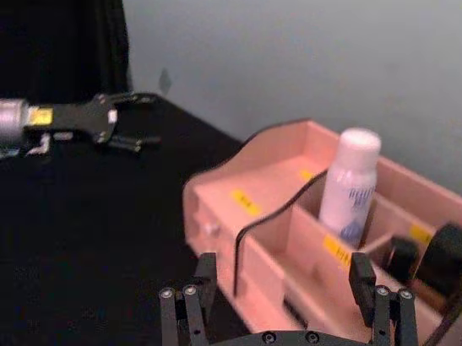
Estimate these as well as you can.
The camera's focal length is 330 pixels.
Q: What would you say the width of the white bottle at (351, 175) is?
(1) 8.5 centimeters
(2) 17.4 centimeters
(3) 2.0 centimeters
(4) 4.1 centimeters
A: 4
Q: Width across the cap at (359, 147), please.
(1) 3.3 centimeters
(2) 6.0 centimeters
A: 1
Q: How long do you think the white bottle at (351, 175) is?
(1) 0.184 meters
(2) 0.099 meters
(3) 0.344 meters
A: 2
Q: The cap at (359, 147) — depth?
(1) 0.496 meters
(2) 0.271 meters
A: 2
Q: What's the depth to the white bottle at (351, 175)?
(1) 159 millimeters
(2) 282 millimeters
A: 2
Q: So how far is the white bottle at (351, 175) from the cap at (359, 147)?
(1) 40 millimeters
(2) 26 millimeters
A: 2
